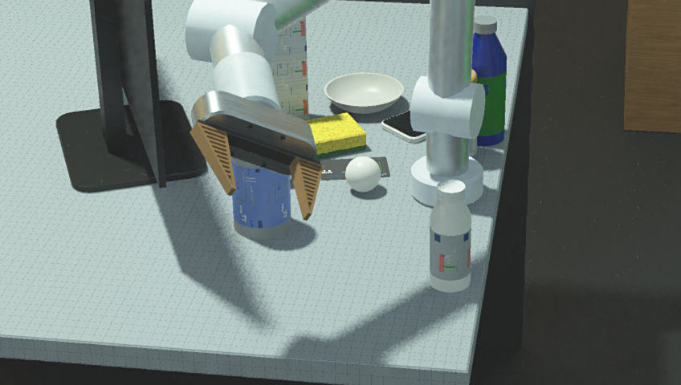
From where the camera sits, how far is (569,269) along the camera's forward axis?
2.997 meters

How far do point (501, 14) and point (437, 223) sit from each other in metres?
0.803

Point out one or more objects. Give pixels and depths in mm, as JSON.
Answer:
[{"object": "bowl", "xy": [364, 92], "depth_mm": 2213}]

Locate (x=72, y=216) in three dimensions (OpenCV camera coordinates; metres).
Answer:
(-0.319, 0.029, 1.933)

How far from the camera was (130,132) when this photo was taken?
210.7cm

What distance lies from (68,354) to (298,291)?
0.257 meters

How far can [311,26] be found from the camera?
7.995 feet

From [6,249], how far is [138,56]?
27.6 centimetres

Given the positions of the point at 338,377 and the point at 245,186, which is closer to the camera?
the point at 338,377

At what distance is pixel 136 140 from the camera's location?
208.6 centimetres

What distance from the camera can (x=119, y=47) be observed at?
6.573 feet

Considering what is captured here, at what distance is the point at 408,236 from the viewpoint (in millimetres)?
1877

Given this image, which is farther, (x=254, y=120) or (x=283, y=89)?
(x=283, y=89)

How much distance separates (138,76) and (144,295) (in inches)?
9.97

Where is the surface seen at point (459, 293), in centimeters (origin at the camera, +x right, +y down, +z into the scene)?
(13.0, 11.0, 176.5)

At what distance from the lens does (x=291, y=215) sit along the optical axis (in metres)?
1.900

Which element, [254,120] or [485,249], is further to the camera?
[485,249]

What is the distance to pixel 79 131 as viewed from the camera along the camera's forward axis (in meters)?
2.114
